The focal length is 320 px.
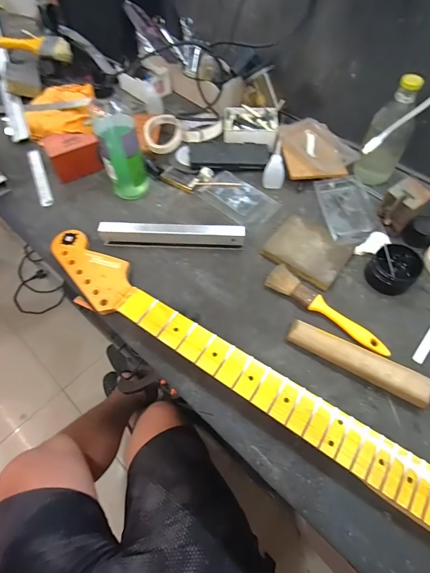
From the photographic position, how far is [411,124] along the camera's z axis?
1.704ft

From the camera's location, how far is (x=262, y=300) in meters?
0.487

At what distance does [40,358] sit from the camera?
119.6 cm

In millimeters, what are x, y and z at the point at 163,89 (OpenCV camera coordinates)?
(-121, -461, 759)

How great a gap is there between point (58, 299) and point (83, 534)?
950 mm

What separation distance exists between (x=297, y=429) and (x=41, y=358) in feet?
3.629

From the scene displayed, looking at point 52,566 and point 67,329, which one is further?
point 67,329

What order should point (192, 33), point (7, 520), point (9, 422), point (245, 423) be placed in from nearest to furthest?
point (245, 423)
point (7, 520)
point (192, 33)
point (9, 422)

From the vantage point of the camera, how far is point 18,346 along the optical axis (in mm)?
1223

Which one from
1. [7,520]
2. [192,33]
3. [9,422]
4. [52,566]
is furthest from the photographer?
[9,422]

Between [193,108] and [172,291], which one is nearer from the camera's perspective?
[172,291]

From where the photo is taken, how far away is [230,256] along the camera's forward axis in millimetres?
529

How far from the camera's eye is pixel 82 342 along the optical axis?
1237 mm

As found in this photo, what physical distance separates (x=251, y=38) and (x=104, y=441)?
0.929 metres

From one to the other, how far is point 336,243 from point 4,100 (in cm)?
79.5

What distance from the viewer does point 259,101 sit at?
0.711 m

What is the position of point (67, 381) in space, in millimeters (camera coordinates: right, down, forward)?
(-537, 347, 1187)

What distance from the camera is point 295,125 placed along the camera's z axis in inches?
25.22

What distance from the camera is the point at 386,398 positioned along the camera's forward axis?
0.413 metres

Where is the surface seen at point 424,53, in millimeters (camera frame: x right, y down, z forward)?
(326, -363, 504)

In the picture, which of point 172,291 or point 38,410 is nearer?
point 172,291

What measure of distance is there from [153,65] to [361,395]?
0.795m

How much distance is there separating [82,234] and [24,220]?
0.123 metres
